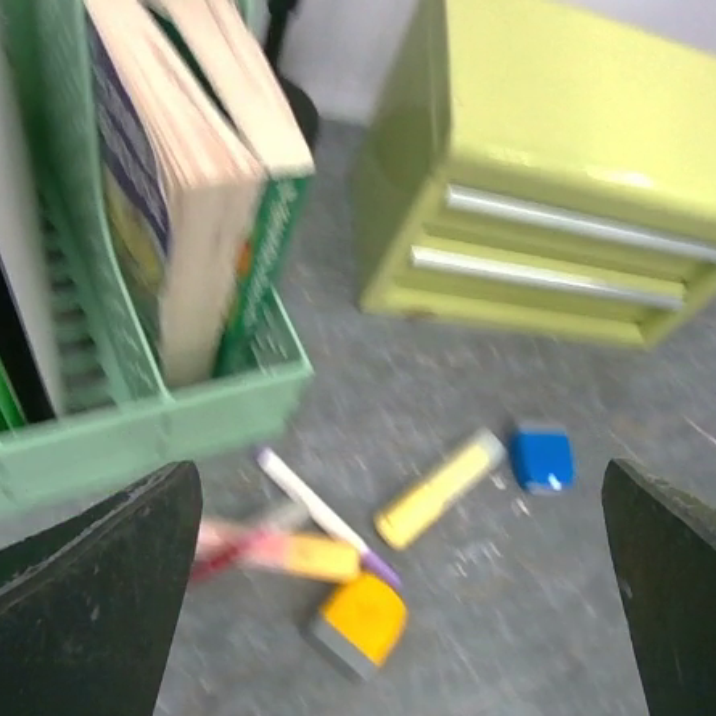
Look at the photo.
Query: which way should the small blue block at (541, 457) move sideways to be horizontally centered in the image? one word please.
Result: left
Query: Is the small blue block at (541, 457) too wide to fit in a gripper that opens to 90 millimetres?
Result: no
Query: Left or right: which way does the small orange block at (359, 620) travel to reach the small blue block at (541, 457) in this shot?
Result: right
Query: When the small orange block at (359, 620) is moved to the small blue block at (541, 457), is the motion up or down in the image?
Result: up
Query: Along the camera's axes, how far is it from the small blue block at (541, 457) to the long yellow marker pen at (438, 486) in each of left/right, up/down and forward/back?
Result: 77 millimetres left, then 16 millimetres down, then 36 millimetres back
